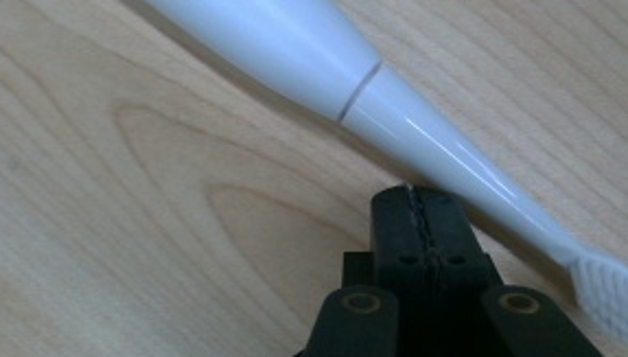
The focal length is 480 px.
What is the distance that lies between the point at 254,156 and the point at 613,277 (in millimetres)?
87

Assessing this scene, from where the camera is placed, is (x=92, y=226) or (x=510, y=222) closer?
(x=510, y=222)

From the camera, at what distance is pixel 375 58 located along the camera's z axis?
0.358 ft

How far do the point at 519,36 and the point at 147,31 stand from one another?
8.8 cm

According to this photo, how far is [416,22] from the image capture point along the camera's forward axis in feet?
0.369

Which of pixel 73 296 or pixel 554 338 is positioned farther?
pixel 73 296

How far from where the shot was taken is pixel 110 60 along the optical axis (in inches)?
4.62

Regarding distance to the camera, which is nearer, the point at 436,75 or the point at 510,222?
the point at 510,222

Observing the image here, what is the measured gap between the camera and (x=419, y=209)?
3.49 inches

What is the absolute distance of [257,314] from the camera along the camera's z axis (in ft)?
0.376

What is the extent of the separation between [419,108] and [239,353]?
0.233 ft

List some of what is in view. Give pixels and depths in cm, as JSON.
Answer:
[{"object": "white electric toothbrush", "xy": [268, 14], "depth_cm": 10.5}]

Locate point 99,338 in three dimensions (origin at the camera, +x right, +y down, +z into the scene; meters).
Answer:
(-0.050, 0.038, 0.117)

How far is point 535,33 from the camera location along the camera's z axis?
11.1 cm

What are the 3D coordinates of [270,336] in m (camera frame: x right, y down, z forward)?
(-0.010, 0.038, 0.114)

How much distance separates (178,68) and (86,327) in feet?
0.212

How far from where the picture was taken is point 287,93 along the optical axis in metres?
0.111

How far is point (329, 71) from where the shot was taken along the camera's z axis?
0.348ft
